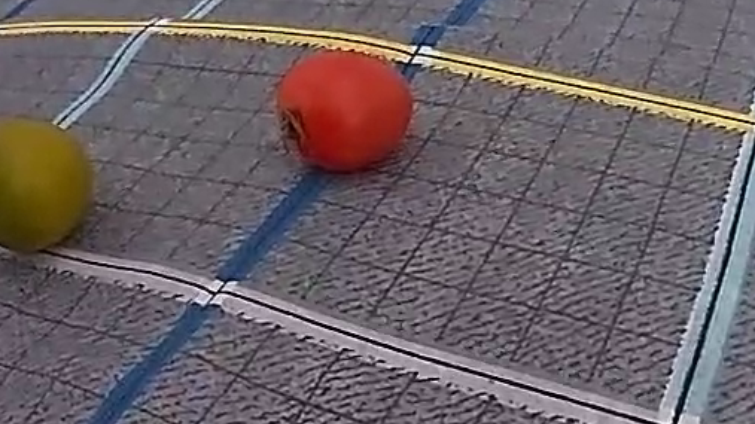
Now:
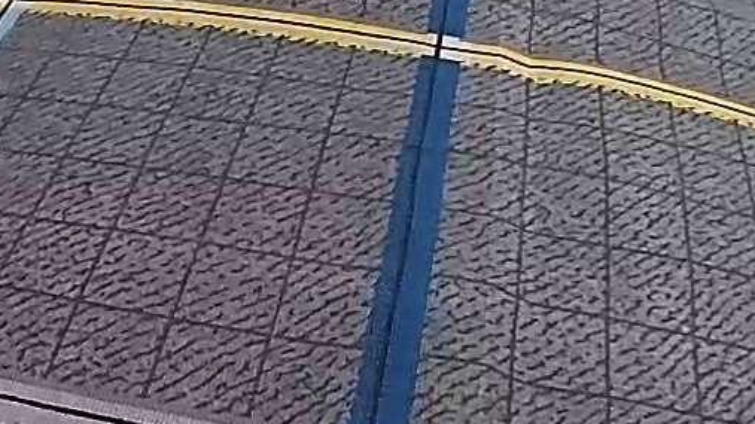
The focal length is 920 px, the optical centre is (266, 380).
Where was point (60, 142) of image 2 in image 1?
out of view
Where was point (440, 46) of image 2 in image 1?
out of view
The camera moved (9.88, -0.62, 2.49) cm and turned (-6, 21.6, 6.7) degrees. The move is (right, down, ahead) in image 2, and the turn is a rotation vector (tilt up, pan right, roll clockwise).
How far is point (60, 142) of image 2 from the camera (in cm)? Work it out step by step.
In image 1: out of view, so can't triangulate
Depth by eye ~ 17.6 cm
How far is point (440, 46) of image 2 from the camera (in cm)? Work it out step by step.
In image 1: out of view, so can't triangulate
Depth by eye ~ 19.4 cm
